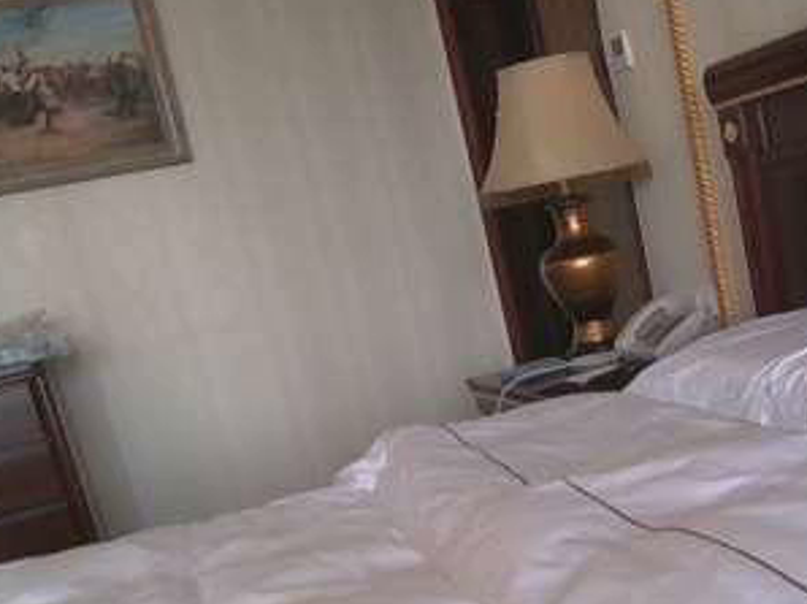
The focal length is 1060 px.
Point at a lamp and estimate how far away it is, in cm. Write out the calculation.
Location: (564, 144)
Edge pixels: (503, 68), (616, 275)
Size in the image = √((616 - 503)² + (275 - 68)²) = 236 px
True size ≈ 58.2 cm
Depth = focal length × true size / size in the image = 1060 × 58.2 / 236 = 261.4 cm
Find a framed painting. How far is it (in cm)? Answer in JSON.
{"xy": [31, 88], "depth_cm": 336.4}
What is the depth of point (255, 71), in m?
3.620
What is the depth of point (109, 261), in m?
3.527
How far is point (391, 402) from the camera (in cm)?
394.9
